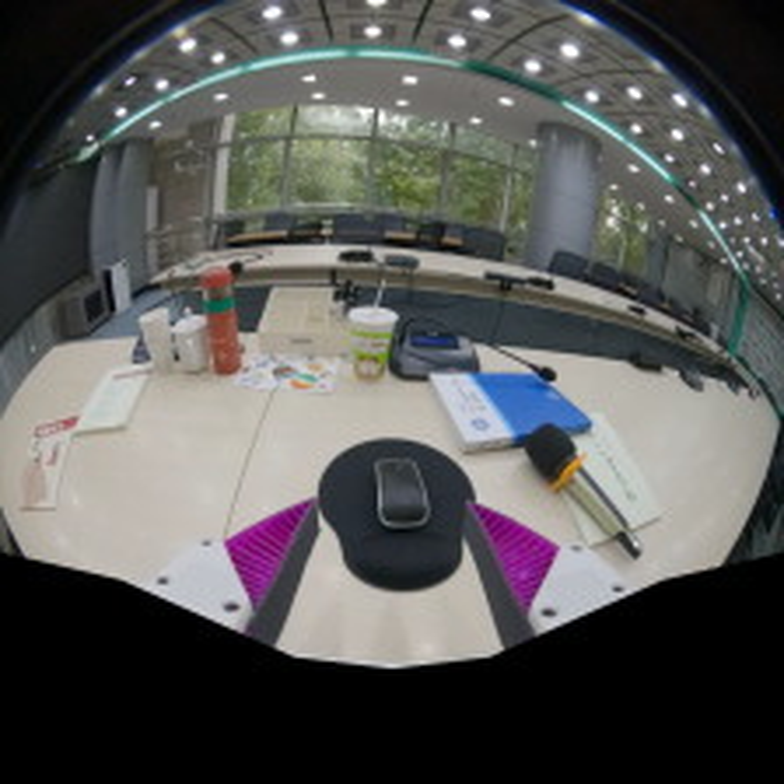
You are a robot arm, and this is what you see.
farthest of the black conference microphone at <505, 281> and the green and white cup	The black conference microphone.
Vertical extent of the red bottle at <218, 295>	21 centimetres.
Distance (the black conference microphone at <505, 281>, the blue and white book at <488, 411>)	144 centimetres.
